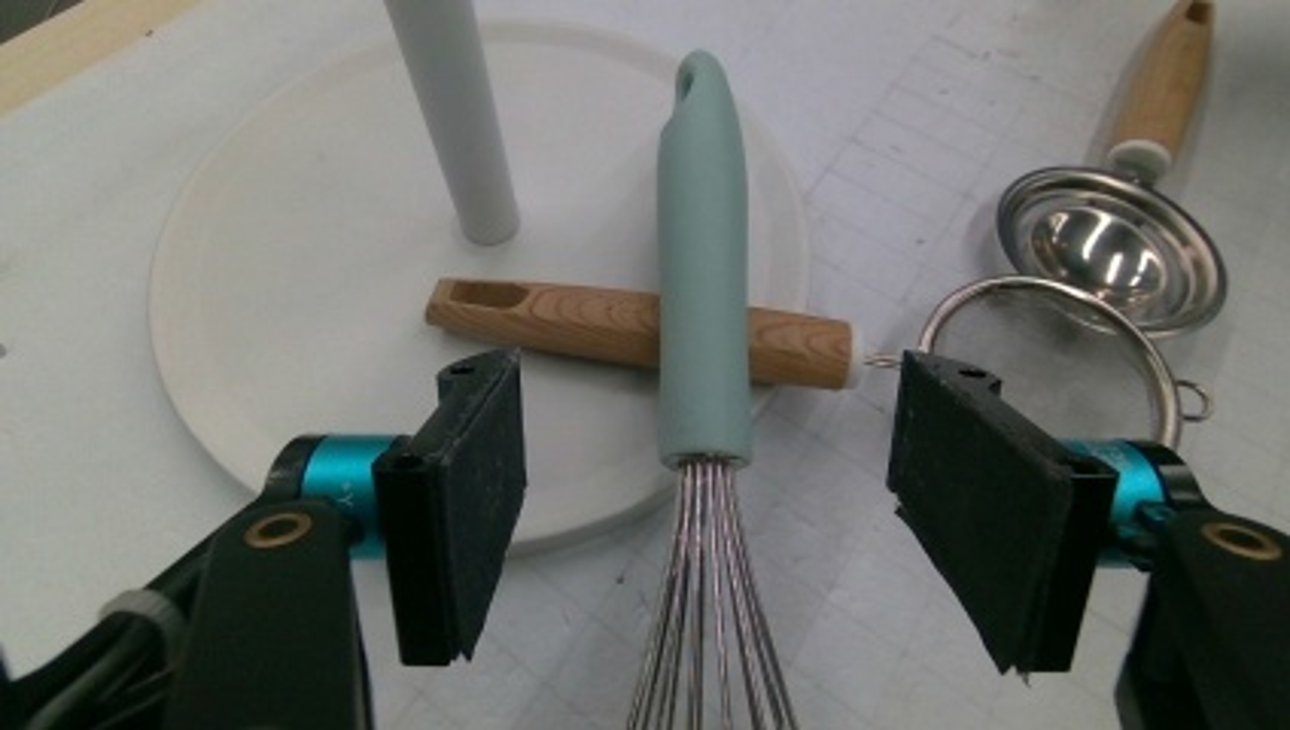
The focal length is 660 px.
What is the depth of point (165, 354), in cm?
19.0
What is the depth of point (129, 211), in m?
0.228
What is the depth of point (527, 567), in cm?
17.7
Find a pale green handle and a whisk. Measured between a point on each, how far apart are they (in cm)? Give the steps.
Pale green handle: at (704, 409), depth ≈ 14.9 cm
Whisk: at (701, 263), depth ≈ 16.4 cm
Difference across the image ≈ 3.5 cm
Depth difference = 16.4 - 14.9 = 1.5 cm
Distance = √(difference across the image² + depth difference²) = √(3.5² + 1.5²) = 3.8 cm
